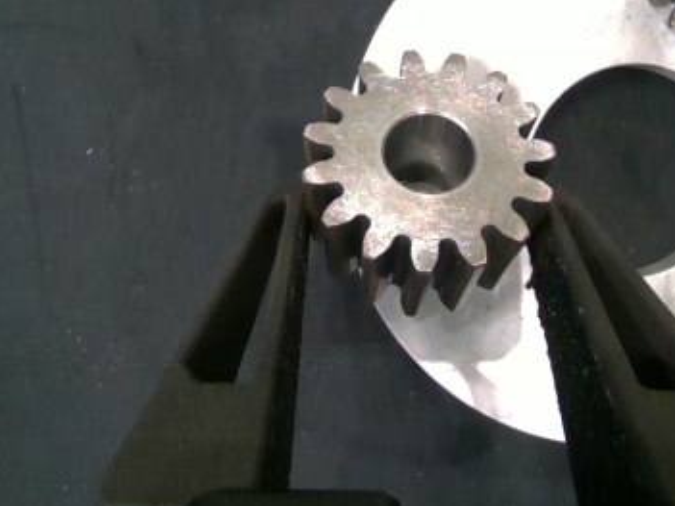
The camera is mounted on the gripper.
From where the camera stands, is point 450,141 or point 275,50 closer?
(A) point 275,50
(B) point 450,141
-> B
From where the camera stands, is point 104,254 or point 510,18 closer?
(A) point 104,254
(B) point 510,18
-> B
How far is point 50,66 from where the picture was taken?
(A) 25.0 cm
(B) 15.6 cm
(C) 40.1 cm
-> B
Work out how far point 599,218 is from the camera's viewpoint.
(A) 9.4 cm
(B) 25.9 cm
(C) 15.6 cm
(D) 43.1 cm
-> C
